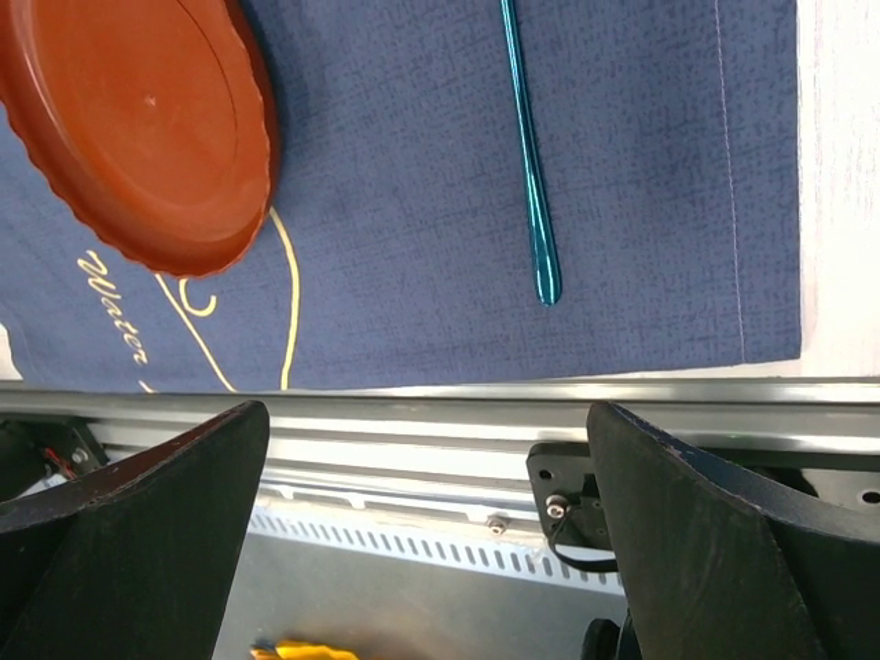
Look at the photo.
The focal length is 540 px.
How far do the arm's fingertips sit from the cloth located at column 387, row 274, in inches? Just the number.
5.0
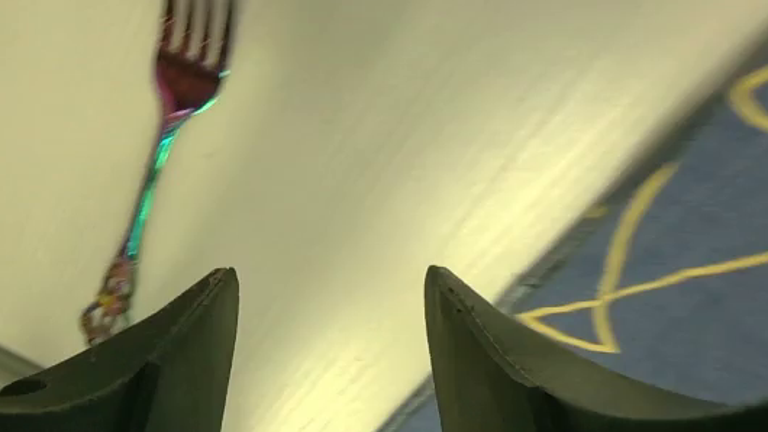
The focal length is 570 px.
How far do the arm's fingertips sit from the pink fork, in inches? Just the number.
4.2
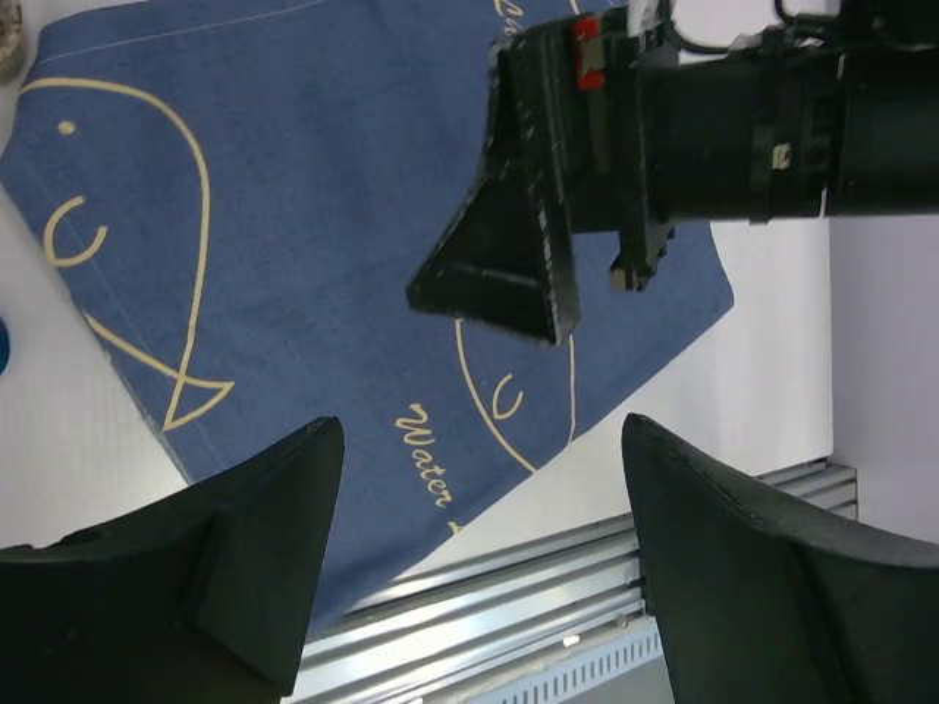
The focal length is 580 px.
How far do the arm's fingertips sit from the cloth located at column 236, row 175, in inches? Just the number.
11.9
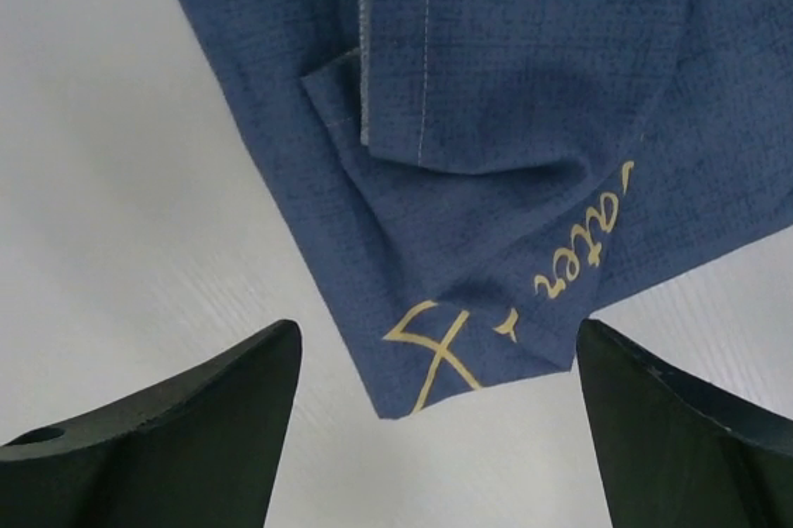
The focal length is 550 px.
How far do the arm's fingertips sit from the cloth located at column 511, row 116, in inches? Just the number.
3.5
